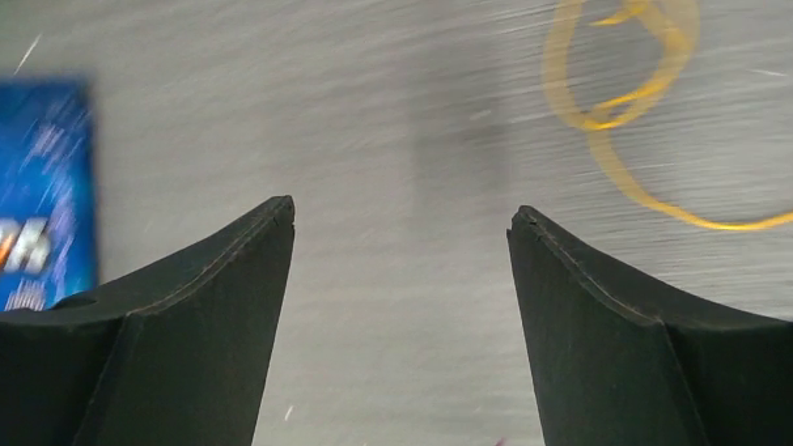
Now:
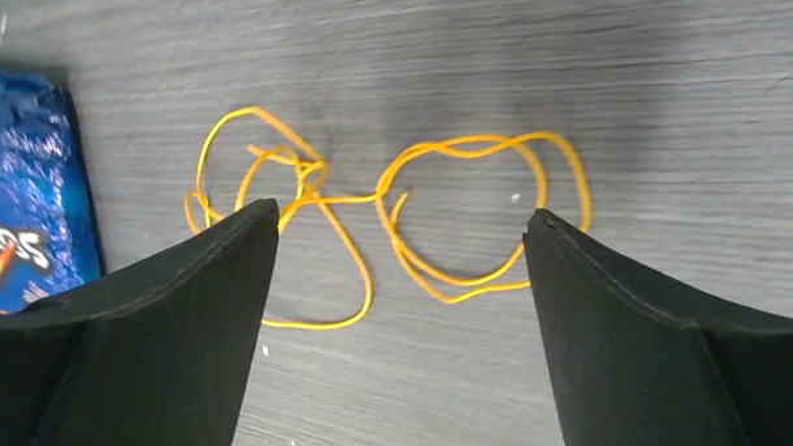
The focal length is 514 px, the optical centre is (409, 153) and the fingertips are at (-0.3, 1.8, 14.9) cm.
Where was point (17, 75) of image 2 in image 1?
[40, 84]
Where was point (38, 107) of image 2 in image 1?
[57, 112]
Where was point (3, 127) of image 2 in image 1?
[18, 131]
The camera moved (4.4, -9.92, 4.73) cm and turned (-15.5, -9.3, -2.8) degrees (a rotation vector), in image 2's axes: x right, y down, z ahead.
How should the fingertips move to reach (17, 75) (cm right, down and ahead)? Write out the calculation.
Match in image 1: (40, 84)
Lens distortion: small
With the camera's turn undone = (40, 84) rotated by (15.5, 9.3, 2.8) degrees = (139, -68)
Disparity in y = -68 - 75 = -143 px
Pixels from centre = -68 - 153 = -221 px
Depth = (focal length * move down - pixels from centre * move ahead) / disparity = (514 * (-9.92) - (-221) * 4.73) / (-143) = (-5098.88 - (-1045.33)) / (-143) = -4053.55 / (-143) = 28.3 cm
Right of the camera: about -21.9 cm
Down from the camera: about -4.4 cm
From the fingertips = (right, down, depth) - fingertips = (-21.9, -4.4, 28.3) - (-0.3, 1.8, 14.9) = (-21.6, -6.2, 13.4) cm
Is that point where the fingertips would close? no
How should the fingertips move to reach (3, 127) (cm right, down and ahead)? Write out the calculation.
Match in image 1: (18, 131)
Lens distortion: small
With the camera's turn undone = (18, 131) rotated by (15.5, 9.3, 2.8) degrees = (125, -21)
Disparity in y = -21 - 127 = -148 px
Pixels from centre = -21 - 153 = -174 px
Depth = (focal length * move down - pixels from centre * move ahead) / disparity = (514 * (-9.92) - (-174) * 4.73) / (-148) = (-5098.88 - (-823.02)) / (-148) = -4275.86 / (-148) = 28.9 cm
Right of the camera: about -23.1 cm
Down from the camera: about -1.5 cm
From the fingertips = (right, down, depth) - fingertips = (-23.1, -1.5, 28.9) - (-0.3, 1.8, 14.9) = (-22.8, -3.3, 14.0) cm
Is that point where the fingertips would close? no
